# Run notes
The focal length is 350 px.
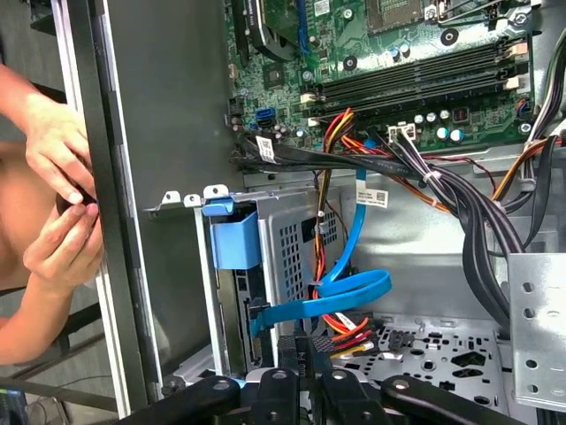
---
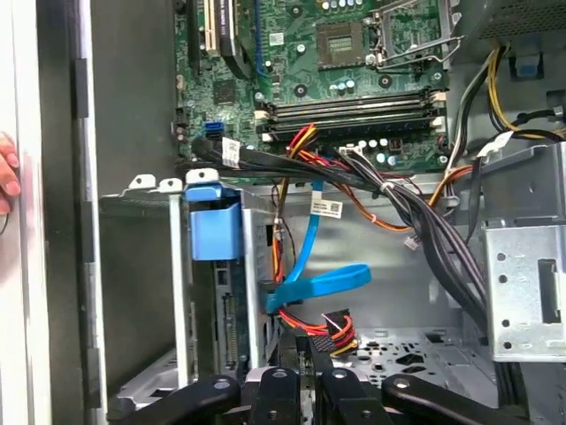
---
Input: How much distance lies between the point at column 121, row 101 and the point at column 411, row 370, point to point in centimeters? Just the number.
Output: 27.5
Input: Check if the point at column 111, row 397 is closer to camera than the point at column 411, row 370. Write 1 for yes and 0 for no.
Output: 1
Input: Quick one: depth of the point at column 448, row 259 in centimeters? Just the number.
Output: 19.9
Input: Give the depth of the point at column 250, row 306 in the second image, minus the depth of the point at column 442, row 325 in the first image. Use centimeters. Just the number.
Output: -10.6
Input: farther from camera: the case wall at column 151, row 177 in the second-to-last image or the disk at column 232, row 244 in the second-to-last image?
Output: case wall
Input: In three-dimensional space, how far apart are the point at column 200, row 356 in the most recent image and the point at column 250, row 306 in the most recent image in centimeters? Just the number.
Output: 3.7
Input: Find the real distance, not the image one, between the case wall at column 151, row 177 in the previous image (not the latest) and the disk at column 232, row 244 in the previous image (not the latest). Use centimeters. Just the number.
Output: 8.1
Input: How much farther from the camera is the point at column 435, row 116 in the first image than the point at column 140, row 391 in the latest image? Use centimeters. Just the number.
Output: 5.9
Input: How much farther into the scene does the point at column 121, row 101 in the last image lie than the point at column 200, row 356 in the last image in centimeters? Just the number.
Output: 4.6
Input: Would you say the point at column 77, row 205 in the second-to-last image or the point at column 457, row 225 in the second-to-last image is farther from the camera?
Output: point at column 77, row 205 in the second-to-last image
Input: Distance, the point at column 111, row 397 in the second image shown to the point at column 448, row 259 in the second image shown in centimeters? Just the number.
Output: 20.1
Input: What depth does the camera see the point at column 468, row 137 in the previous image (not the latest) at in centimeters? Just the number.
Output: 25.5
